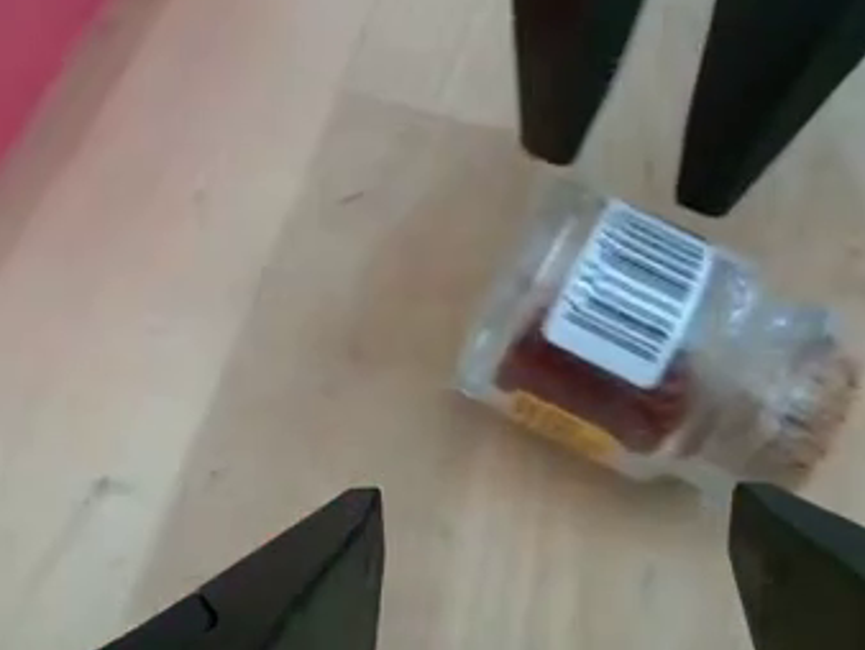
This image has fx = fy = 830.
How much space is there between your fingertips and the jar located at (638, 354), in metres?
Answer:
0.029
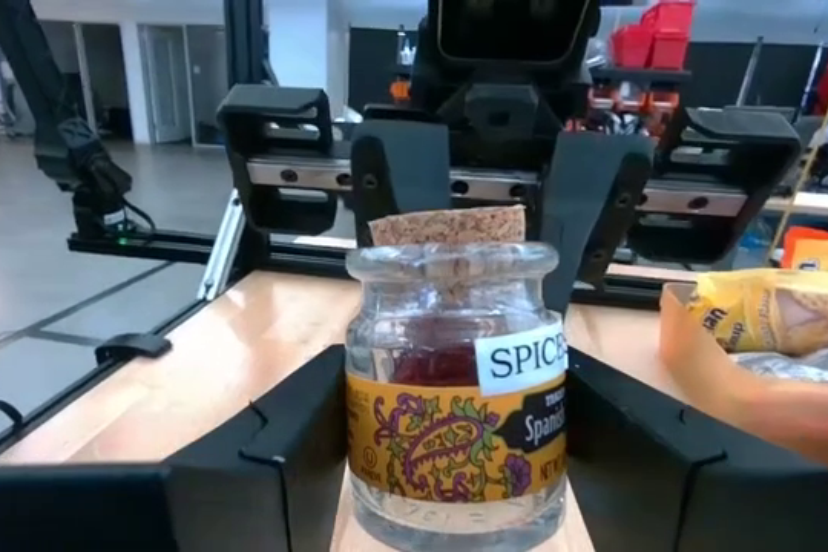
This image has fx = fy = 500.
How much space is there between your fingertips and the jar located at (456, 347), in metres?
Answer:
0.029
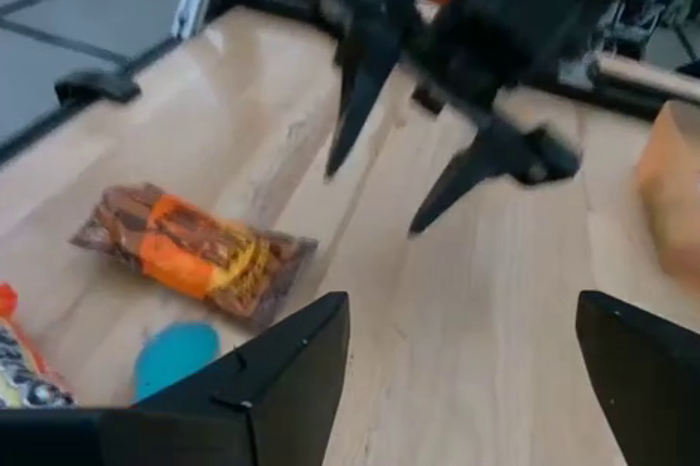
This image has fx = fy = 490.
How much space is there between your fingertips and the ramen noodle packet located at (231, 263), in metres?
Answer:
0.211
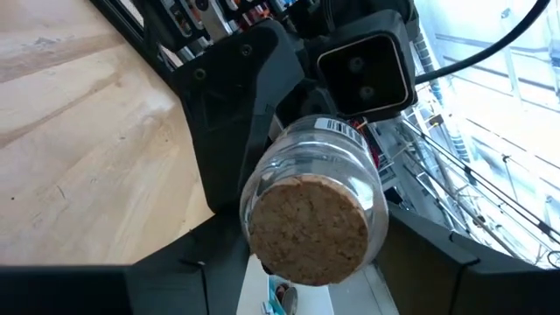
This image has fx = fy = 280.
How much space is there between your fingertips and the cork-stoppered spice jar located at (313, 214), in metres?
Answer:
0.038
